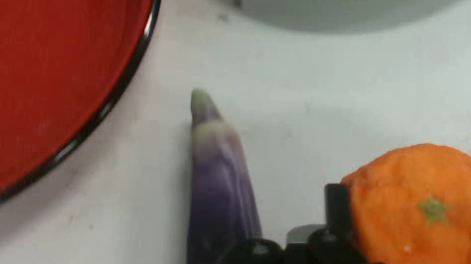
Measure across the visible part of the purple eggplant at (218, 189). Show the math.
Physical size ≈ 2.4 cm
Opposite edges: (191, 189), (252, 191)
Apparent size = √((252 - 191)² + (191 - 189)²) = 61 px
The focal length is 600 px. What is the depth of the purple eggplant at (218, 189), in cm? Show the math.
Distance = focal length · physical size / apparent size = 600 · 2.4 / 61 = 23.6 cm
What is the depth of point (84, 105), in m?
0.278
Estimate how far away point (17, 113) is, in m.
0.278
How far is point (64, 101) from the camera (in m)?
0.280
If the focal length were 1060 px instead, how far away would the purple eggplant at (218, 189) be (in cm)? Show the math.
Distance = focal length · physical size / apparent size = 1060 · 2.4 / 61 = 41.7 cm
